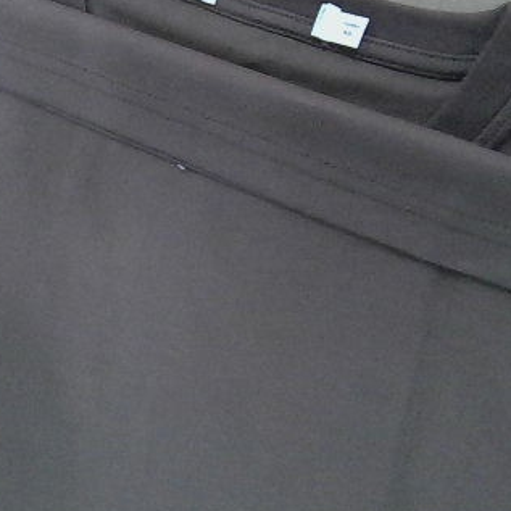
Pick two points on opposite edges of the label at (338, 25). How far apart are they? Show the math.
Actual size ~ 1.8 cm
Edge pixels: (315, 17), (362, 35)
Size in the image = sqrt((362 - 315)**2 + (35 - 17)**2) = 50 px
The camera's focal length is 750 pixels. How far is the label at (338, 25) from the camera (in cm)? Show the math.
Distance from the camera = focal length * actual size / size in the image = 750 * 1.8 / 50 = 27.0 cm
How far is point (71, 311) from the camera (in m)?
0.320
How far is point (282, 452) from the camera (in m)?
0.295
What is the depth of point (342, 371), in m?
0.289
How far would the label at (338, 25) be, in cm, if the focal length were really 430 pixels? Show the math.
Distance from the camera = focal length * actual size / size in the image = 430 * 1.8 / 50 = 15.5 cm
